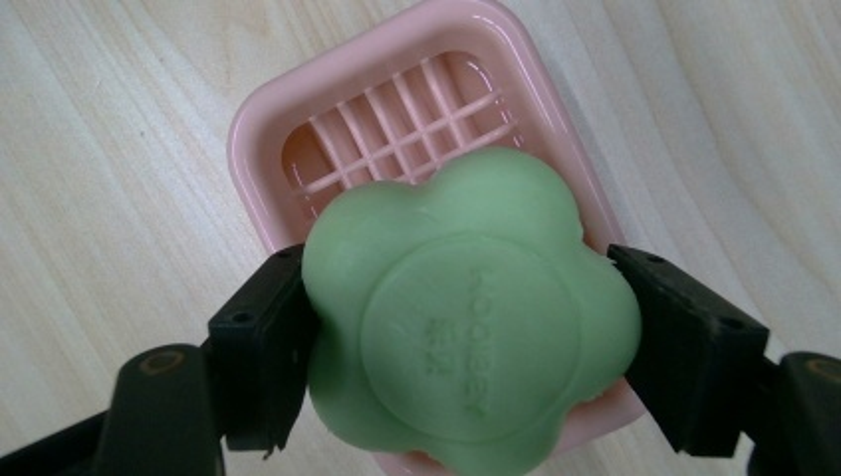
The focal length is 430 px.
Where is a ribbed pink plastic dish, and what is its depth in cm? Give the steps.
Position in the image: (431, 90)
Opposite edges: (233, 125), (572, 125)
Span in pixels = 572 - 233 = 339 px
Real span ≈ 8.6 cm
Depth = focal length · real span / span in pixels = 430 · 8.6 / 339 = 10.9 cm
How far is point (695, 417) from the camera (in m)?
0.067
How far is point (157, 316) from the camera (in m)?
0.151
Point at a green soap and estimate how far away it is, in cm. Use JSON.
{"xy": [477, 312], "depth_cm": 6.2}
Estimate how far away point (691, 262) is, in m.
0.140
